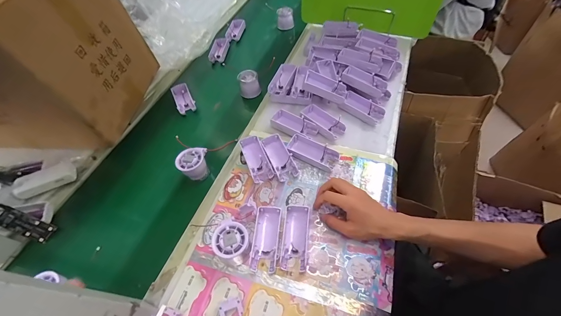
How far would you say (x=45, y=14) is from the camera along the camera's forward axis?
1.495 feet

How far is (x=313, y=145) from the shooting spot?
550 mm

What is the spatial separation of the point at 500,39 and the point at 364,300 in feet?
4.761

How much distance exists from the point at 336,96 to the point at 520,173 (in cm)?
90.2

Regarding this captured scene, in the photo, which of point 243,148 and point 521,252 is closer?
point 521,252

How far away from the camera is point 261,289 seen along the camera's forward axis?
0.410m

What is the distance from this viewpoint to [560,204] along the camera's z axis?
761 mm

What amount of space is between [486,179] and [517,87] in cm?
53.3

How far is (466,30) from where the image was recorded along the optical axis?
3.217 feet

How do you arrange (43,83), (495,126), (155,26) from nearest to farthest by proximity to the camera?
(43,83), (155,26), (495,126)

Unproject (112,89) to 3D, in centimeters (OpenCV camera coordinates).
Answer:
(-39.0, -16.0, 59.0)

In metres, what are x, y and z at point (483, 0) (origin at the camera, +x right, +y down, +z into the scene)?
(0.681, -0.529, 0.852)

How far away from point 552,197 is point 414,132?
44.0 cm

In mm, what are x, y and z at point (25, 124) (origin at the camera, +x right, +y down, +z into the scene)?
(-557, -73, 554)

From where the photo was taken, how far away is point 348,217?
431mm

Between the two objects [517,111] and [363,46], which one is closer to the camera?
[363,46]

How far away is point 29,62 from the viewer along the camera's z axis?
0.433 meters

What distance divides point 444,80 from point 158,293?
1.284m

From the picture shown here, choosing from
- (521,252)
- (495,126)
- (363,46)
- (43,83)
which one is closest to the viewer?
(521,252)

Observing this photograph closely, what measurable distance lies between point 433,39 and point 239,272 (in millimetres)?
1019

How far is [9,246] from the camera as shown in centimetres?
48.0

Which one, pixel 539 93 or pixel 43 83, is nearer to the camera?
pixel 43 83

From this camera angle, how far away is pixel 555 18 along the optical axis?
3.319ft
